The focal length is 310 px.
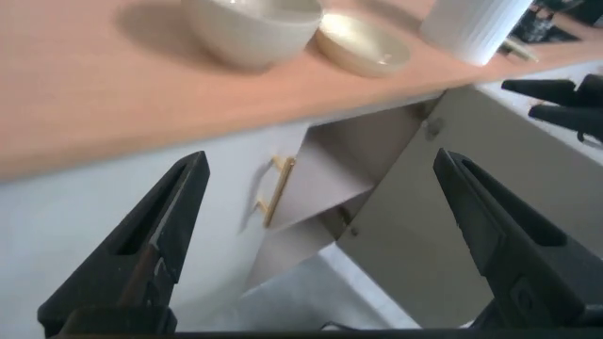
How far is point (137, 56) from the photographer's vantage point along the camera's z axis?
257 millimetres

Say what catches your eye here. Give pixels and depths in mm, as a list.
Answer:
- bowl (254, 27): 249 mm

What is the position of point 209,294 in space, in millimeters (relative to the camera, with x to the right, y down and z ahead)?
(-174, 235, 585)

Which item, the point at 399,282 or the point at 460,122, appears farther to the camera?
the point at 399,282

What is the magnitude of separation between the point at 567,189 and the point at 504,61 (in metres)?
0.331

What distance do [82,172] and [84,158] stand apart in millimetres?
31

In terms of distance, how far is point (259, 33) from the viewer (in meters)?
0.254

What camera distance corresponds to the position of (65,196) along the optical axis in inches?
8.43

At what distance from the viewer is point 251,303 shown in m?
0.878

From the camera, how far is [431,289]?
78.4 cm

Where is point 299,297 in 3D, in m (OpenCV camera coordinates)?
(-0.004, 0.383, 0.936)

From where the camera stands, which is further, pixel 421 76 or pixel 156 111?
pixel 421 76

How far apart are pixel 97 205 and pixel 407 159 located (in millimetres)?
622

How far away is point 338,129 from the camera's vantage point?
2.846ft

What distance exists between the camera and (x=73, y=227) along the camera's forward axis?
24.2 centimetres

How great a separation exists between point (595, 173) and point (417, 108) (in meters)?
0.314

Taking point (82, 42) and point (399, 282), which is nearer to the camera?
point (82, 42)

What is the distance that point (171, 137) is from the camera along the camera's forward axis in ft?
0.709
